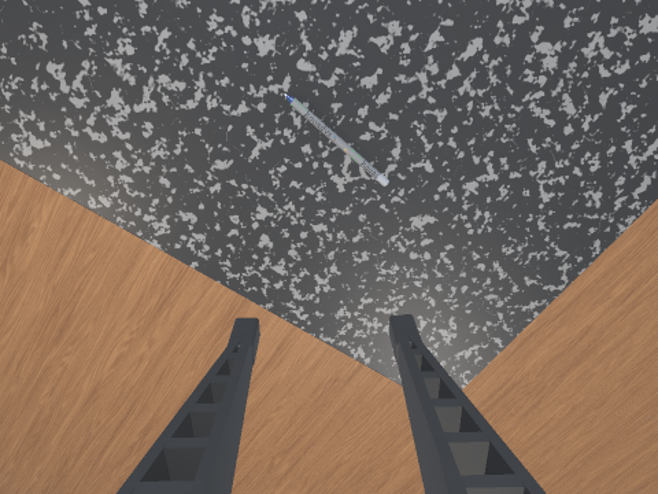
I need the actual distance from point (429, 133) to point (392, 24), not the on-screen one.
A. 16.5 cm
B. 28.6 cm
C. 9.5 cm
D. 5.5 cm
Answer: C. 9.5 cm
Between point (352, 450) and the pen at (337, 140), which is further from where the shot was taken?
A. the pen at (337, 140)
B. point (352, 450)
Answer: B. point (352, 450)
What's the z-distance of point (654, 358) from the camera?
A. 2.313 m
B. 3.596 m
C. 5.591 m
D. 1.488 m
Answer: D. 1.488 m
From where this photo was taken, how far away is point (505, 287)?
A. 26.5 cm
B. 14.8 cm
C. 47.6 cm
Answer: C. 47.6 cm
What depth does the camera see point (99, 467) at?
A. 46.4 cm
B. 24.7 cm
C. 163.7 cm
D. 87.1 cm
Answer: C. 163.7 cm
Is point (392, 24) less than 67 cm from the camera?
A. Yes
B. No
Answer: A. Yes
